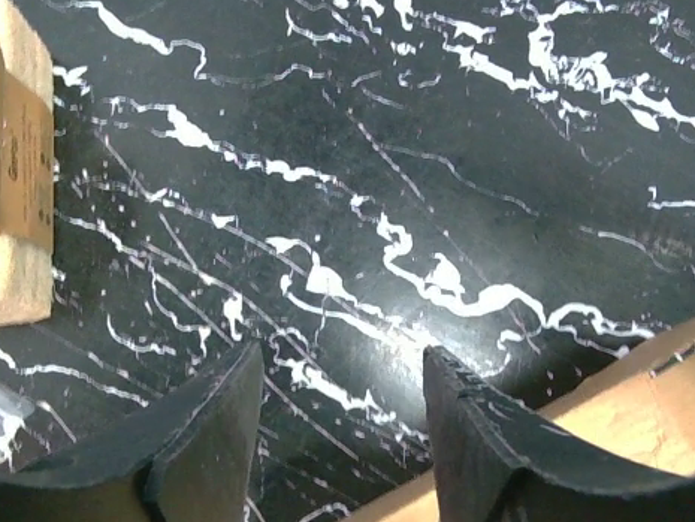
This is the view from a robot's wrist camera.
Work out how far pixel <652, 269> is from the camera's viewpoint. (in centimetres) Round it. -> Roughly 30 centimetres from the viewpoint.
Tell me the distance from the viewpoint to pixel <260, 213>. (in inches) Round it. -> 12 inches or so.
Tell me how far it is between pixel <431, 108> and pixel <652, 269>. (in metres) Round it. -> Around 0.14 metres, point to point.
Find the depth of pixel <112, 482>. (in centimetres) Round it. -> Approximately 6 centimetres.
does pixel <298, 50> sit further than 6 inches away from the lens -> yep
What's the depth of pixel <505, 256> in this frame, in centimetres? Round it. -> It's 30 centimetres away.
